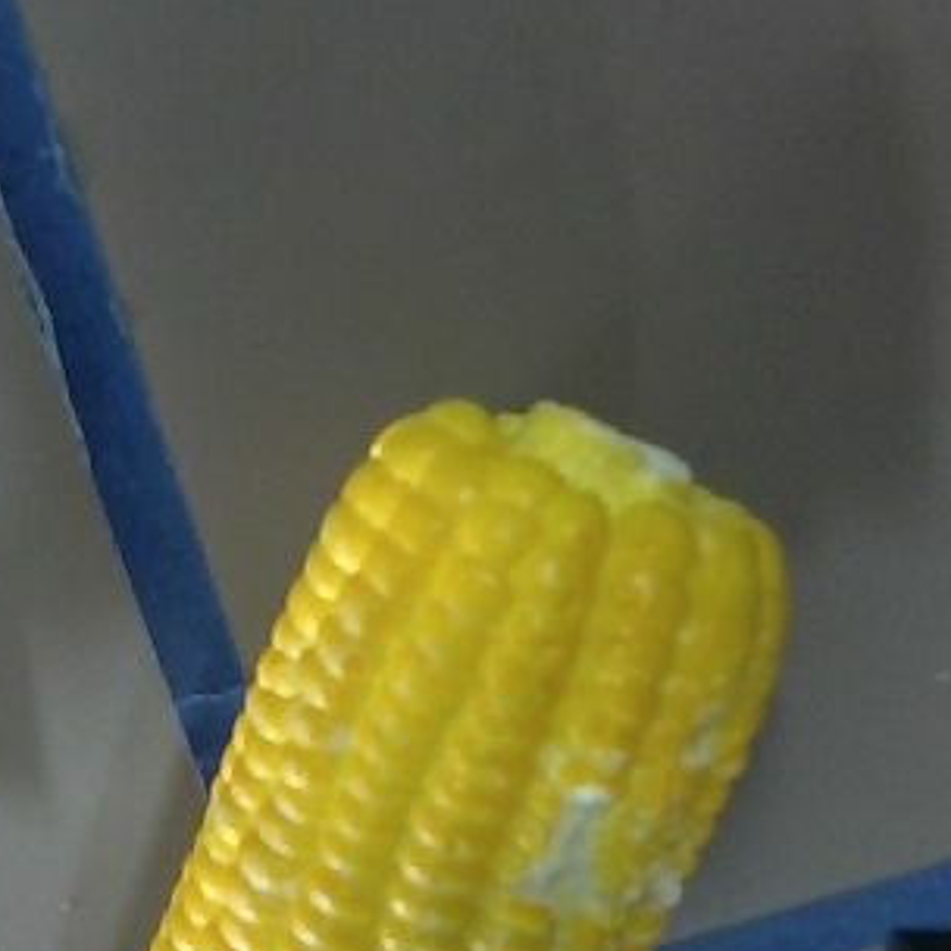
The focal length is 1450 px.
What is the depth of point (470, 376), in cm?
17.0
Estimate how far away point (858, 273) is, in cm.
17.0
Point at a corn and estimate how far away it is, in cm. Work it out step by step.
Pixel: (514, 677)
Edges: (228, 760), (652, 945)
Size in pixels = √((652 − 228)² + (945 − 760)²) = 463 px
True size ≈ 4.8 cm
Distance from the camera = focal length × true size ÷ size in pixels = 1450 × 4.8 ÷ 463 = 15.0 cm
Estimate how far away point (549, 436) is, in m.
0.145
